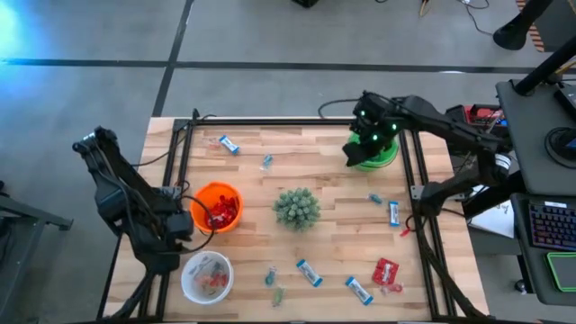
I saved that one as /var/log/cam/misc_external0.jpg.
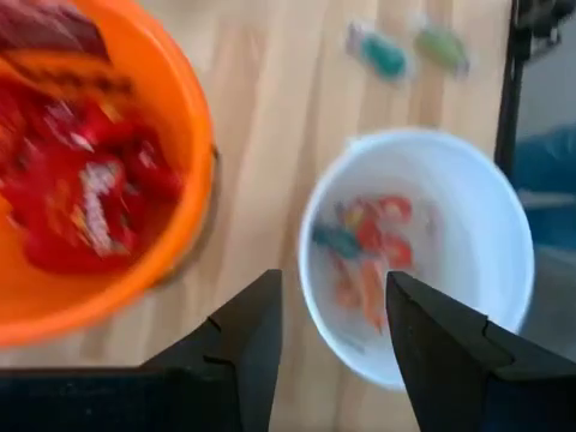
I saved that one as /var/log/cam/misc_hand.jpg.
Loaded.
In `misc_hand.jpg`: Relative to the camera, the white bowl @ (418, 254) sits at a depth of 11.6 inches.
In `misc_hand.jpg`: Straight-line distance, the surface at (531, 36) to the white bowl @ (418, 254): 9.9 inches.
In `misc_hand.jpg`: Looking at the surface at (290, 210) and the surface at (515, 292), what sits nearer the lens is the surface at (515, 292).
